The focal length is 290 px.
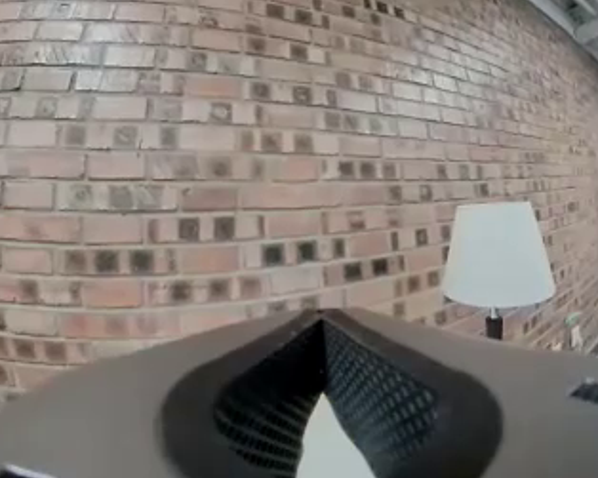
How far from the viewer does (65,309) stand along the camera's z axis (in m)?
0.465

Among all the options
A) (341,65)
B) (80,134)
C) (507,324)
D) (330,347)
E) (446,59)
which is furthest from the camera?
(507,324)

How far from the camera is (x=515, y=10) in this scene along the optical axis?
977mm

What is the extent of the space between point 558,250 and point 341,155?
45.67 inches

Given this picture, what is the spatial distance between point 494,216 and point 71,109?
83.3 cm

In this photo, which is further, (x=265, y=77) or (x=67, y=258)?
(x=265, y=77)

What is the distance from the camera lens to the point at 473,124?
0.811 metres

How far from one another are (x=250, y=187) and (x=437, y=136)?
56.9cm

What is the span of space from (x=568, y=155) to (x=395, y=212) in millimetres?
1239

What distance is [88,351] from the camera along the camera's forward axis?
483 mm

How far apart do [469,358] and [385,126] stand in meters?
0.716

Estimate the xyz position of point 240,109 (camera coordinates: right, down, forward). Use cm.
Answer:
(-12.6, -27.1, 55.7)

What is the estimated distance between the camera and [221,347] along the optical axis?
8.8 cm

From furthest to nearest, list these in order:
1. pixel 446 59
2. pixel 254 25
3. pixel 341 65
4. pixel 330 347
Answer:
pixel 446 59, pixel 341 65, pixel 254 25, pixel 330 347

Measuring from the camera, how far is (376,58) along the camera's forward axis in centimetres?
67.0

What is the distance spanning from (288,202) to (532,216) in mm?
482

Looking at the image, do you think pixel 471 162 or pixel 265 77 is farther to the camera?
pixel 471 162

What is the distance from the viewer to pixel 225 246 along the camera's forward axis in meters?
0.568

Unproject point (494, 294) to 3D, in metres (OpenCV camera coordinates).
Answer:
(0.325, 0.107, 0.438)

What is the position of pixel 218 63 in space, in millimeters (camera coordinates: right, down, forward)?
(-181, -374, 531)

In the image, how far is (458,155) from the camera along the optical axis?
783 mm

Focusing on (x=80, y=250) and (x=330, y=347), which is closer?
(x=330, y=347)

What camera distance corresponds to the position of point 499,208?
0.459 m
